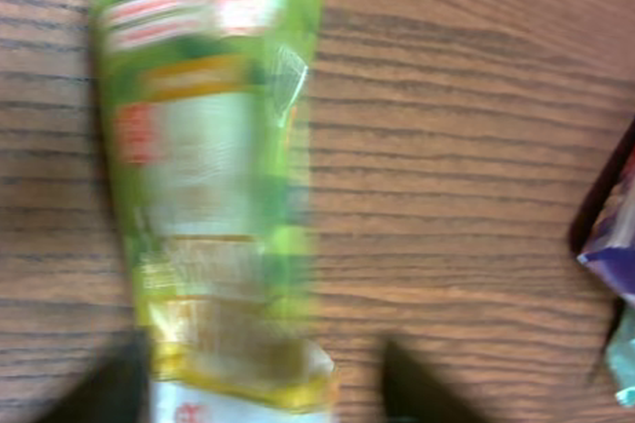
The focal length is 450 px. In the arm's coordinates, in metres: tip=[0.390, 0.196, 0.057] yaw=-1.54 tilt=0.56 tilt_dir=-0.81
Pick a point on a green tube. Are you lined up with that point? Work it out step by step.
Green tube: at (214, 178)
Spot straight below the gripper: (232, 326)
Error right in the image ≈ -0.004 m
Error up in the image ≈ 0.036 m
Image right, in the arm's axes = (cos(yaw), sin(yaw)) = (cos(-1.54), sin(-1.54)) = (0.031, -1.000)
Image up, in the arm's axes = (-sin(yaw), cos(yaw)) = (1.000, 0.031)
Move = error right × image right + error up × image up = -0.004 × (0.031, -1.000) + 0.036 × (1.000, 0.031) = (0.036, 0.005) m
Goal = tip + move = (0.390, 0.196) + (0.036, 0.005) = (0.426, 0.201) m
Distance to move = √(0.036² + 0.005²) = 0.036 m
Lined up (within 0.02 m)? 0.036 ≥ 0.02, so no
